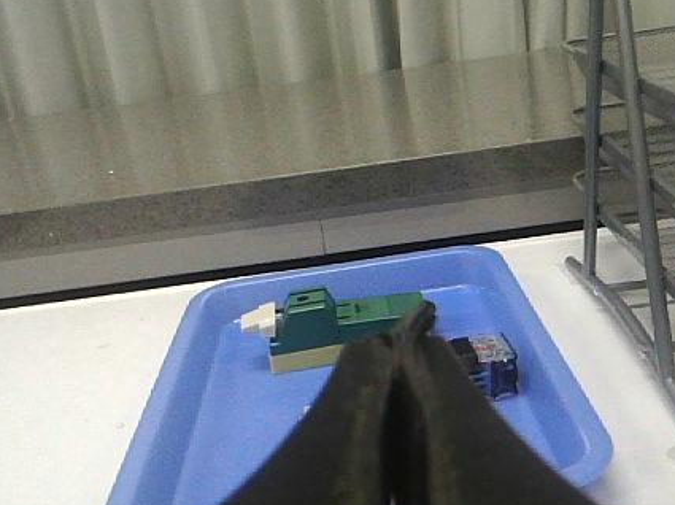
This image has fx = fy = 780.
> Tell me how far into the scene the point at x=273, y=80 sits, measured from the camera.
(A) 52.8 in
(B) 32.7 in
(A)
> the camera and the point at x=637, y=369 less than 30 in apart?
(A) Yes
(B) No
(A)
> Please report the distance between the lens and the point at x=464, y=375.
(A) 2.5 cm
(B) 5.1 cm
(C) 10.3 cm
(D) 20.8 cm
(C)
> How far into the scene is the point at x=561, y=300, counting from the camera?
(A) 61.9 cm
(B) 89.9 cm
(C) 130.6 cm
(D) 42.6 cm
(A)
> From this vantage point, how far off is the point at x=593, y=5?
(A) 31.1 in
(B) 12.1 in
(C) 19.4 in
(C)
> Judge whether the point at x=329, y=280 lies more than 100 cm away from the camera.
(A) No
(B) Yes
(A)
